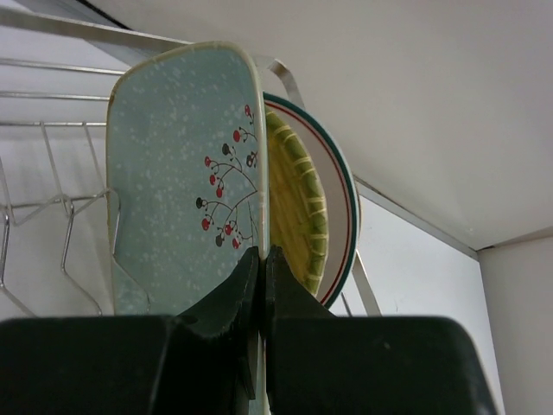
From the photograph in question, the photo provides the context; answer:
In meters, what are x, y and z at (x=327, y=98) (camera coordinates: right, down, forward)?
(0.061, -0.139, 0.423)

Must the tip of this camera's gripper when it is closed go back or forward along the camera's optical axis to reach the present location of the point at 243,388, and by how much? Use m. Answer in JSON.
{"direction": "back", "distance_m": 0.087}

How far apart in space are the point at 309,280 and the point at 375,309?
12.4 cm

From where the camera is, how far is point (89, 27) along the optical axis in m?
0.212

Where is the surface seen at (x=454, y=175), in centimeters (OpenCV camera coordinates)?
(27.7, -5.5, 53.5)

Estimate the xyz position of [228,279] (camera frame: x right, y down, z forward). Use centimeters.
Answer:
(-1.5, 2.1, 10.3)

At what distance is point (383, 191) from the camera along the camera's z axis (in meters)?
0.590

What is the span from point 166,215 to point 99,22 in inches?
10.64

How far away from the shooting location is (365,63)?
37.6cm

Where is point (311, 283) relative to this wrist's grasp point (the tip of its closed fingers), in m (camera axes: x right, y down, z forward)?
(0.023, 0.021, 0.038)

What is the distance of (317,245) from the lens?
0.187 metres

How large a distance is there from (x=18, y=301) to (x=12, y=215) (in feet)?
0.202

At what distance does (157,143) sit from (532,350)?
0.751 meters

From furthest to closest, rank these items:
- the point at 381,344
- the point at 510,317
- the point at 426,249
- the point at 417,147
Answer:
the point at 510,317 > the point at 426,249 > the point at 417,147 > the point at 381,344

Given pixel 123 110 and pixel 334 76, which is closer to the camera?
pixel 123 110

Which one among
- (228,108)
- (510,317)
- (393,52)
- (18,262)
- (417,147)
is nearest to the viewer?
(228,108)

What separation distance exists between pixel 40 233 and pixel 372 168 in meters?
0.442

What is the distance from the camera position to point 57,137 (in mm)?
282

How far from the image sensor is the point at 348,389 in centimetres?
2.9

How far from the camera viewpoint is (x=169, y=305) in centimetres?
20.1

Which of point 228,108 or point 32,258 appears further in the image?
point 32,258

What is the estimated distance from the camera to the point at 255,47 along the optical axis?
1.209 feet

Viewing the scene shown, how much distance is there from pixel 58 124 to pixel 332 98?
295 mm

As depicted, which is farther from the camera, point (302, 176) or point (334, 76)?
point (334, 76)

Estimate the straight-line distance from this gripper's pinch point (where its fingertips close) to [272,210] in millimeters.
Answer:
56

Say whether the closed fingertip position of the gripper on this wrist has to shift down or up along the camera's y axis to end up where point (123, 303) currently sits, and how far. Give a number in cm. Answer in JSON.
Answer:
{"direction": "down", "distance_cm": 4.1}

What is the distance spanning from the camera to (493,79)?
1.250ft
